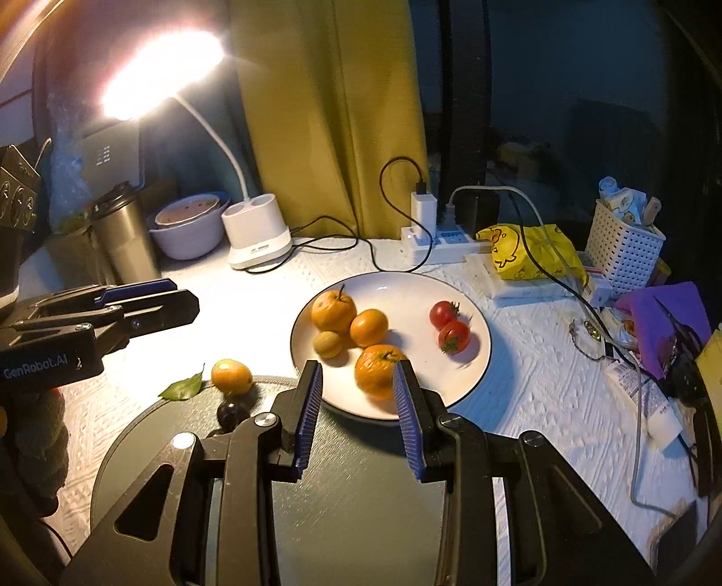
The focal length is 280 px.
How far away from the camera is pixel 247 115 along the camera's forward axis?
32.3 centimetres

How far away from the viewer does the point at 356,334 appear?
0.798 feet

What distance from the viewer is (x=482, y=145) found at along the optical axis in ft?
1.17

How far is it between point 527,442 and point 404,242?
0.35 meters

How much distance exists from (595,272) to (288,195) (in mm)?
474

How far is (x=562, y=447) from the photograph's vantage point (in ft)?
0.50

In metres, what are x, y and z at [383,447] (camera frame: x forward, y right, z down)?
(0.181, 0.019, 0.112)

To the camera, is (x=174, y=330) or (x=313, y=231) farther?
(x=313, y=231)

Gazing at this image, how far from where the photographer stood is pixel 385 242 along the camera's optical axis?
427 mm

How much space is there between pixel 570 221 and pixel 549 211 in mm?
66

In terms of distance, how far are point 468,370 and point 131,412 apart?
12.91 inches

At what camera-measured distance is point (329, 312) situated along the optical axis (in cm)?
24.8

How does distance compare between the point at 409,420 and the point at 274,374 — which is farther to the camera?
the point at 274,374

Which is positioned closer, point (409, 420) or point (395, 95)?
point (409, 420)

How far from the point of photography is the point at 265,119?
32.3 centimetres

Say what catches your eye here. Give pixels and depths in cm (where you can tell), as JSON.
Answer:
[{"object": "small yellow-green fruit", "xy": [328, 344], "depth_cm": 23.9}, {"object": "white basket", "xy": [625, 244]}, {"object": "dark round mat", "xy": [352, 496], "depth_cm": 15.2}, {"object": "bowl", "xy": [185, 226], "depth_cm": 34.2}, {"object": "yellow bag", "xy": [511, 253], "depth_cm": 28.7}, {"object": "white plate", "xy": [406, 289], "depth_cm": 30.1}]

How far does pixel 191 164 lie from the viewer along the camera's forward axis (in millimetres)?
425

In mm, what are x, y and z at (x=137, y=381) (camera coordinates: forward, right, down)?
(224, -241, 95)
